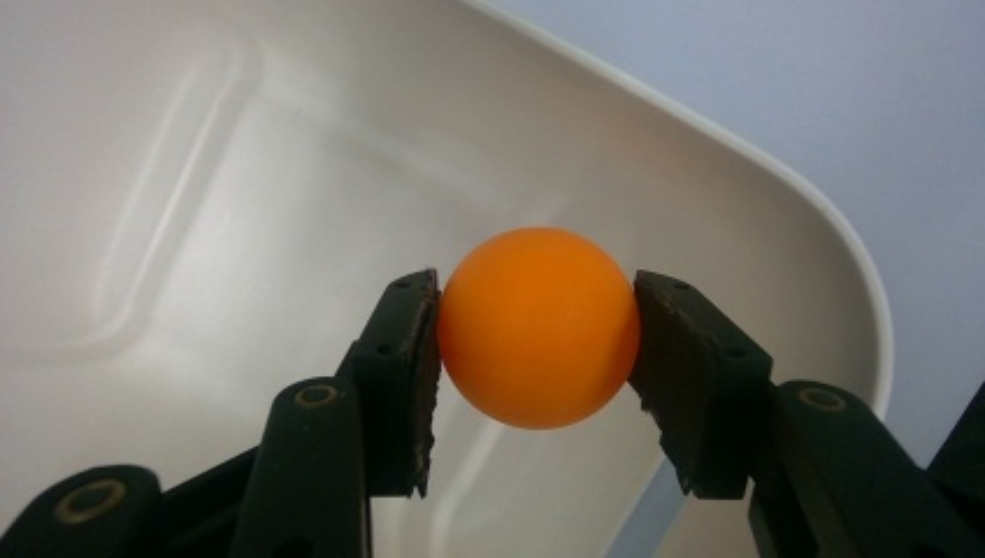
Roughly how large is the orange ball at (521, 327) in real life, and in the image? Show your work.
Physical size ≈ 3.4 cm
Edge pixels: (437, 327), (637, 327)
Size in pixels = 637 - 437 = 200 px
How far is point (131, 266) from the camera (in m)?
0.243
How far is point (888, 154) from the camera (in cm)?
21.0
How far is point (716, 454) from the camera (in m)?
0.070
